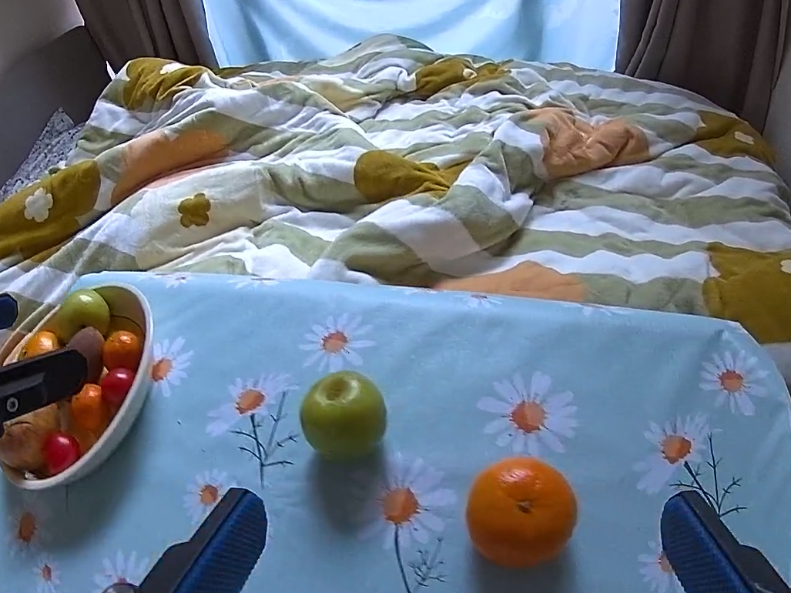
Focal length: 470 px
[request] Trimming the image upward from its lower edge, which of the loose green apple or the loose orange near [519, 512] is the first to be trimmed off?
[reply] the loose orange
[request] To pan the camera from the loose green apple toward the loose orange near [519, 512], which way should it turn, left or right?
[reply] right
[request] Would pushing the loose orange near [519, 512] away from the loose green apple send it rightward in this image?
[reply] yes
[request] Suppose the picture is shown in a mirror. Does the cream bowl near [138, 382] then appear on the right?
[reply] yes
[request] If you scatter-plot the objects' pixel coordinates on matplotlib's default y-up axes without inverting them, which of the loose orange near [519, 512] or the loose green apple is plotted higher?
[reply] the loose orange
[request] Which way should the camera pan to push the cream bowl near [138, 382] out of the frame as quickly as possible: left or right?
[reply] right
